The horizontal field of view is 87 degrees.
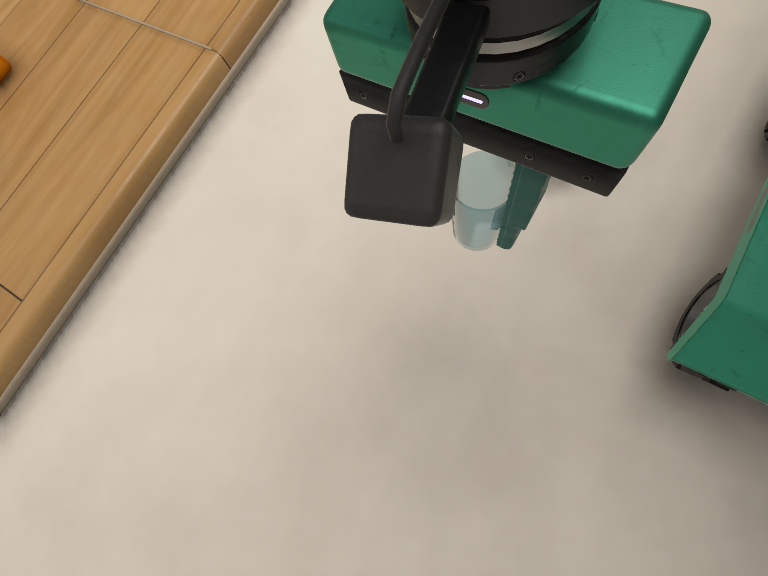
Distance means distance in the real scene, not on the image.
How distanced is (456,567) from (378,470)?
12.3cm

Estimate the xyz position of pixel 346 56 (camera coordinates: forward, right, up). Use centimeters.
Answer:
(16.9, -1.6, 9.7)

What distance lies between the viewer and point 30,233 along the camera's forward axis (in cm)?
57.0

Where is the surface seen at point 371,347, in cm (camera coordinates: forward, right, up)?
(49.3, -1.5, -7.3)

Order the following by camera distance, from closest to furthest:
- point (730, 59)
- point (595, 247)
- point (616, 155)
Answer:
point (616, 155), point (595, 247), point (730, 59)

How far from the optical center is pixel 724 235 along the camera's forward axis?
45.6 cm

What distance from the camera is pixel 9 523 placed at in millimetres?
514

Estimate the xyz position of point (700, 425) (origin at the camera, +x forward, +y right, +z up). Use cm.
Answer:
(41.2, 32.5, -14.1)

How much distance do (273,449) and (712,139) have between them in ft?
2.130

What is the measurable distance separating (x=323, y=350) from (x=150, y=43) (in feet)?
1.840

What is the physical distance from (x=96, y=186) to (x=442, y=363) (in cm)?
54.2

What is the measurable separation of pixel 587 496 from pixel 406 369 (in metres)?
0.227

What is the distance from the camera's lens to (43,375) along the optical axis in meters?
0.563

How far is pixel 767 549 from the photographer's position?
0.377 meters

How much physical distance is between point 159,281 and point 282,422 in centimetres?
27.4

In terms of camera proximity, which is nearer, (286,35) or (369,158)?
(369,158)

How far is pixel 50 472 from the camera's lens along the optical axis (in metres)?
0.523

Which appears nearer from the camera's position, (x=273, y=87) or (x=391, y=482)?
(x=391, y=482)

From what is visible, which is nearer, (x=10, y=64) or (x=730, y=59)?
(x=730, y=59)

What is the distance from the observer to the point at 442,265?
504 millimetres

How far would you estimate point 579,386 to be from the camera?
0.441 metres

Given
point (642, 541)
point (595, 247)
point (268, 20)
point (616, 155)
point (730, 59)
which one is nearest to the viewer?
point (616, 155)

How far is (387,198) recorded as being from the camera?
0.092 metres
